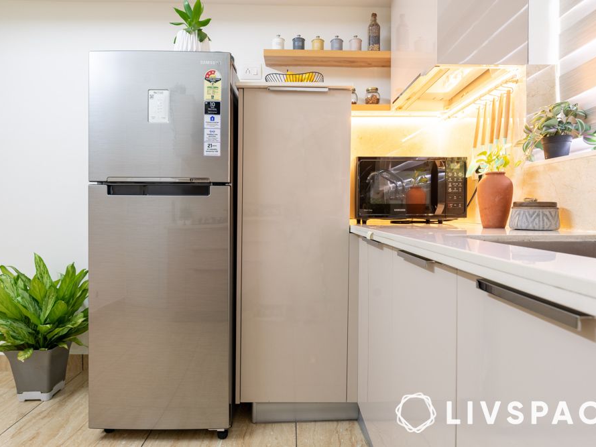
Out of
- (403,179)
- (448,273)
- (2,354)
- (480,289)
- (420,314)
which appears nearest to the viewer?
(480,289)

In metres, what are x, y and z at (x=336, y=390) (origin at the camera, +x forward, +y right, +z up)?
(1.80, 0.18, -0.76)

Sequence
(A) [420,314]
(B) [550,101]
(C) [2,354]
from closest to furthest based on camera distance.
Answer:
(A) [420,314], (B) [550,101], (C) [2,354]

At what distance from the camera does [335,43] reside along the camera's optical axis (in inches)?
89.6

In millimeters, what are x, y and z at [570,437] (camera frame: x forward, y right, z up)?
(476, 329, -259)

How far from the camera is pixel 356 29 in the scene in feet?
7.80

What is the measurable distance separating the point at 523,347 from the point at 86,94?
2.56 m

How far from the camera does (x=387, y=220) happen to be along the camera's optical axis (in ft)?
7.62

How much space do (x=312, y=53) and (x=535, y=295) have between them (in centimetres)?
201

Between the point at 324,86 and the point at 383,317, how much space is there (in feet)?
3.43

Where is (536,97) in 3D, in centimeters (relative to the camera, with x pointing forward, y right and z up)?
(160, 97, 51)

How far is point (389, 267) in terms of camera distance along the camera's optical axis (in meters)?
1.28

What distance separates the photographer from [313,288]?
180 cm

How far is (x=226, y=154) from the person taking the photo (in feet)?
5.45

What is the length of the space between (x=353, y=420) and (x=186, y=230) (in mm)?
1172

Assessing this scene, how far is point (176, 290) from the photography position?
168cm

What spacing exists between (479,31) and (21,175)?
254 cm

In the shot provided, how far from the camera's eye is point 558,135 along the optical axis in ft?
4.71

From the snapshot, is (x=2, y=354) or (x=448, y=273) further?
(x=2, y=354)

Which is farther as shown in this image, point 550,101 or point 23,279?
point 23,279

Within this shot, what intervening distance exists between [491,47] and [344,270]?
109 cm

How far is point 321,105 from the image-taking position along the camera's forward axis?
179 centimetres

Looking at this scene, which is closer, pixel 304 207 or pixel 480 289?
pixel 480 289
